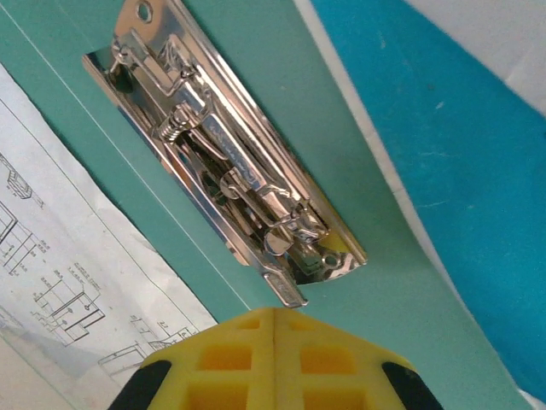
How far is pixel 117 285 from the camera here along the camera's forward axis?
15.7cm

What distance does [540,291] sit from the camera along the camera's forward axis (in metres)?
0.084

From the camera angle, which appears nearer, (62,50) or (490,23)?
(490,23)

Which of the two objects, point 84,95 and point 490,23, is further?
point 84,95

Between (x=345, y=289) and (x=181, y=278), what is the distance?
0.222 ft

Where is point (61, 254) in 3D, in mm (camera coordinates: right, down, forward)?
(-103, 24, 163)

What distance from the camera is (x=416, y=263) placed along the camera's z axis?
0.308 ft

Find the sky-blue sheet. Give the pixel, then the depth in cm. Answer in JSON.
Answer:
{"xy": [461, 137], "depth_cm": 7.5}

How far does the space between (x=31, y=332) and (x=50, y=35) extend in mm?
200

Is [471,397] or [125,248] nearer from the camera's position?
[471,397]

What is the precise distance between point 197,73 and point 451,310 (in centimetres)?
9.8

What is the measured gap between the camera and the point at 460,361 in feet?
0.340

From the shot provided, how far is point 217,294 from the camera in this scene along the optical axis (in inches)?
5.24

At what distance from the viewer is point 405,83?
7.5cm

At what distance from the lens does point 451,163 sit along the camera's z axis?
78 millimetres

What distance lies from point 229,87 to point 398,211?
0.056m

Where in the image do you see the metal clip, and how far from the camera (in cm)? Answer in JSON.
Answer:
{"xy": [230, 162], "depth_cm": 9.8}

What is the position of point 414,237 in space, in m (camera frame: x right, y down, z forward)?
(0.039, 0.009, 0.091)

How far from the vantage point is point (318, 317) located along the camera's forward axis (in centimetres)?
11.8
